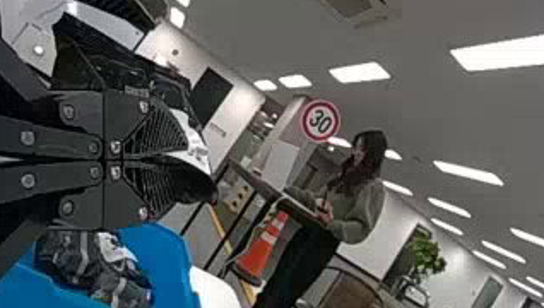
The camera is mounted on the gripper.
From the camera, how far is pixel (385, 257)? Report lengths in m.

Roughly 6.36 m

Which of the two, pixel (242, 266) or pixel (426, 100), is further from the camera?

Pixel (426, 100)

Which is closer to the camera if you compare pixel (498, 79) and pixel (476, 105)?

Pixel (498, 79)

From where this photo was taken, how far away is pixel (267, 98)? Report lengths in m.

Roughly 7.05 m

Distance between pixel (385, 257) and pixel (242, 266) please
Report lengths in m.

Roughly 3.97 m

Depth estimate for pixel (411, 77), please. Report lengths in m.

Roughly 3.75 m

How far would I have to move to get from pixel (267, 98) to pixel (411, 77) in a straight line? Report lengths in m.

Roughly 3.64 m

